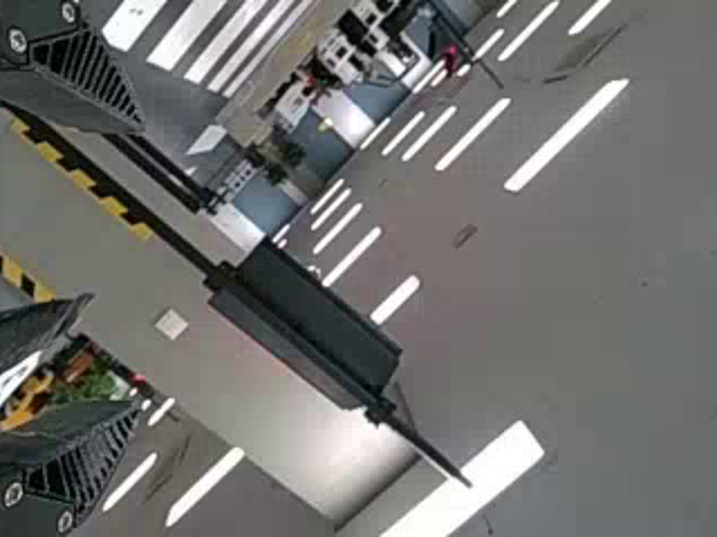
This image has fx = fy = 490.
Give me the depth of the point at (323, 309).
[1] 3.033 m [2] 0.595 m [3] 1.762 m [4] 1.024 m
3
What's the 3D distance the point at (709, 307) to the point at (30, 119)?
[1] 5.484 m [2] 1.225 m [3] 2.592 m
3
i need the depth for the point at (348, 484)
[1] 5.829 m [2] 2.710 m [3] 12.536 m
2
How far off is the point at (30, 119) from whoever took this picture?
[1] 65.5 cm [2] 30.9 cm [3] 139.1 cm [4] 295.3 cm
3
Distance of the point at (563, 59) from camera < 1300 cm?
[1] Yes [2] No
1
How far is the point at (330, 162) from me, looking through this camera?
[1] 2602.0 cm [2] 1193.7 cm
2
